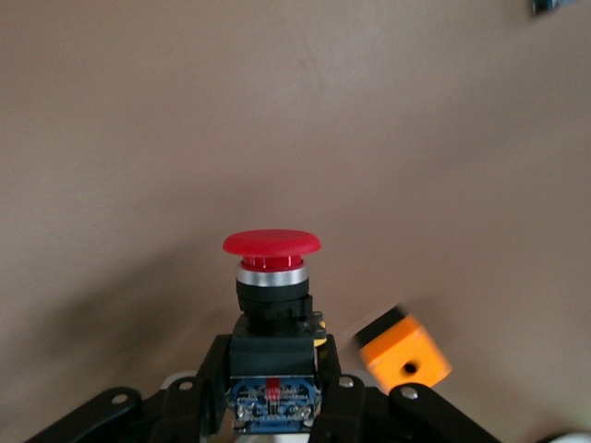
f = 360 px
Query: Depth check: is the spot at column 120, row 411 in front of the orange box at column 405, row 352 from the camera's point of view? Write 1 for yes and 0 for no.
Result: 1
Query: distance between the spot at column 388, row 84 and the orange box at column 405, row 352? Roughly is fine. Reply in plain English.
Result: The Euclidean distance from the spot at column 388, row 84 to the orange box at column 405, row 352 measures 0.31m.
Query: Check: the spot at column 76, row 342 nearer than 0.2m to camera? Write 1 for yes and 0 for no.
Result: 0
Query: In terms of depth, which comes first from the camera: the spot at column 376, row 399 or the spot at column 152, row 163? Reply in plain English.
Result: Comparing the spot at column 376, row 399 with the spot at column 152, row 163, the nearer to the camera is the spot at column 376, row 399.
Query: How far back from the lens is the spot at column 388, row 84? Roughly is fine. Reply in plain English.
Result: The camera sees the spot at column 388, row 84 at a depth of 0.40m.
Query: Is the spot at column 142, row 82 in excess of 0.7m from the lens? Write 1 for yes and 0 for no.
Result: 0
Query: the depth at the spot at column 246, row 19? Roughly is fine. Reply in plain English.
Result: The camera depth at the spot at column 246, row 19 is 0.37m.
